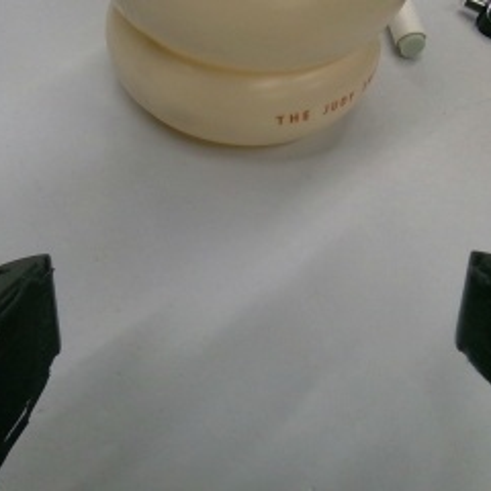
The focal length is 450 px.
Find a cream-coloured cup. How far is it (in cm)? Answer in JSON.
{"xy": [244, 35], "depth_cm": 12.0}
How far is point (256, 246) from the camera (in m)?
0.147
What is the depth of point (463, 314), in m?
0.087
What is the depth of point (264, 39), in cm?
12.1
